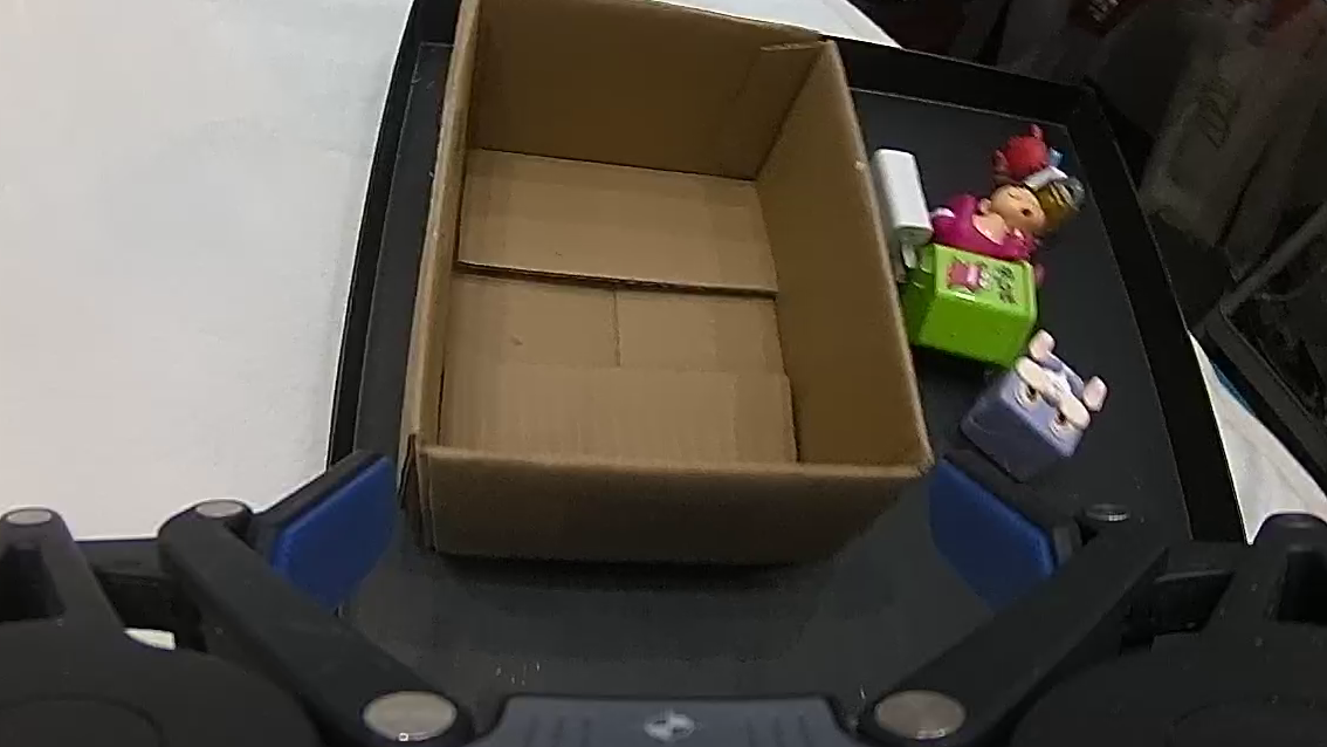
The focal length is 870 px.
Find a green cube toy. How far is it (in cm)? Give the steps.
Pixel: (964, 303)
Endpoints: (959, 355), (980, 255)
Size in pixels = sqrt((980 - 959)**2 + (355 - 255)**2) = 102 px
Physical size ~ 4.4 cm
Distance = focal length * physical size / size in pixels = 870 * 4.4 / 102 = 37.5 cm
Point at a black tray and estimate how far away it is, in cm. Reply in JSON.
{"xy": [840, 626], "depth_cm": 30.2}
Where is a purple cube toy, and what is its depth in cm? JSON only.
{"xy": [1029, 420], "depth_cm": 33.2}
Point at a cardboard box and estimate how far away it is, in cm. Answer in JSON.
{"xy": [659, 357], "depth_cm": 34.5}
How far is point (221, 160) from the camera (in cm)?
36.4
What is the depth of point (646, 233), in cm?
37.8
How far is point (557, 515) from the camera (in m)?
0.24
